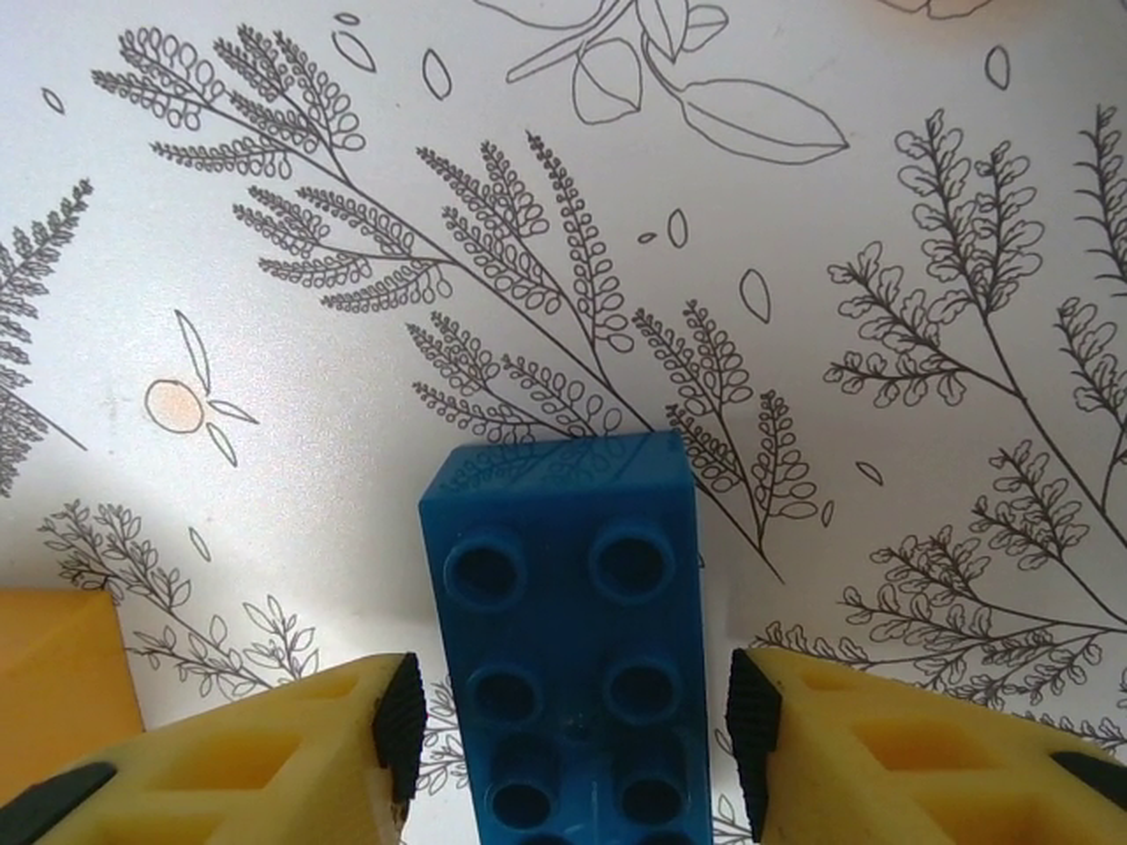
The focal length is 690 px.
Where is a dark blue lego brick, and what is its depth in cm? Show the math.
Position in the image: (560, 544)
Edge pixels: (446, 653), (701, 637)
Apparent size = sqrt((701 - 446)**2 + (653 - 637)**2) = 256 px
Physical size ~ 3.2 cm
Distance from the camera = focal length * physical size / apparent size = 690 * 3.2 / 256 = 8.6 cm
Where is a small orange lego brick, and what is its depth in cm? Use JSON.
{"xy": [67, 699], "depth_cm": 9.9}
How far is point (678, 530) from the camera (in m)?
0.080
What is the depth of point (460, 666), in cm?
8.8
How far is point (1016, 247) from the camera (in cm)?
8.4
